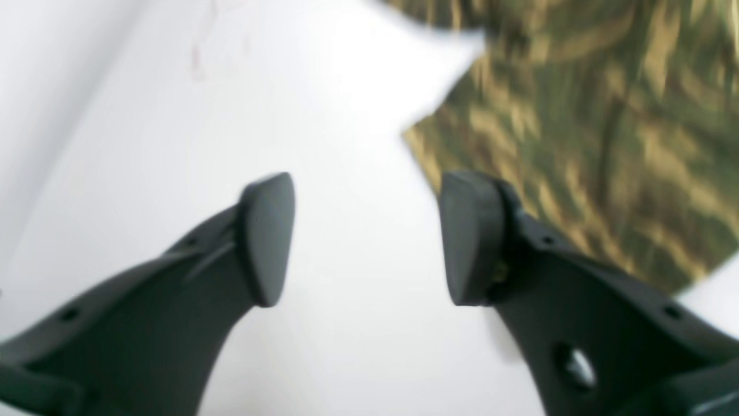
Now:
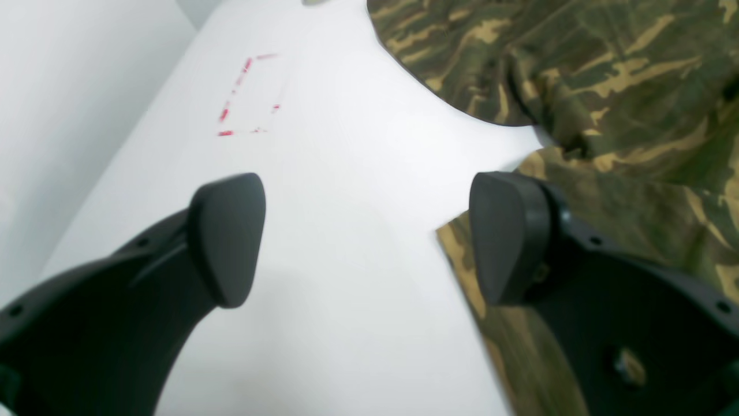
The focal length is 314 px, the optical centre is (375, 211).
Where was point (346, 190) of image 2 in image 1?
[316, 108]
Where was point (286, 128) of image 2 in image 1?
[256, 65]
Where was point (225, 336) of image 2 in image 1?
hidden
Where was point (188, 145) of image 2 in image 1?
[160, 92]
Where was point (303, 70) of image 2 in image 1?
[269, 14]
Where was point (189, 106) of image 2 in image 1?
[157, 58]
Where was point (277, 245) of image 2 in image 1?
[255, 160]
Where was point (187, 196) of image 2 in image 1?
[164, 133]
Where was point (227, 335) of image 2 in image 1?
hidden
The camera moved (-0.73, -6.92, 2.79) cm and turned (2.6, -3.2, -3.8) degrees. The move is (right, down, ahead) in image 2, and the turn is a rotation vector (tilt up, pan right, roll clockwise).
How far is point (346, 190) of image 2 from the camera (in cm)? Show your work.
Same point in image 1: (316, 108)
Lens distortion: small
With the camera's turn undone = (316, 108) rotated by (-2.6, 3.2, 3.8) degrees = (341, 121)
Disparity in y = 121 - 190 = -69 px
Pixels from centre = 121 - 211 = -90 px
Depth = (focal length * move down - pixels from centre * move ahead) / disparity = (314 * (-6.92) - (-90) * 2.79) / (-69) = (-2172.88 - (-251.1)) / (-69) = -1921.78 / (-69) = 27.9 cm
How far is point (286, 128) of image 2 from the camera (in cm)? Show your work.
Same point in image 1: (256, 65)
Lens distortion: small
With the camera's turn undone = (256, 65) rotated by (-2.6, 3.2, 3.8) degrees = (287, 78)
Disparity in y = 78 - 128 = -50 px
Pixels from centre = 78 - 211 = -133 px
Depth = (focal length * move down - pixels from centre * move ahead) / disparity = (314 * (-6.92) - (-133) * 2.79) / (-50) = (-2172.88 - (-371.07)) / (-50) = -1801.81 / (-50) = 36.0 cm
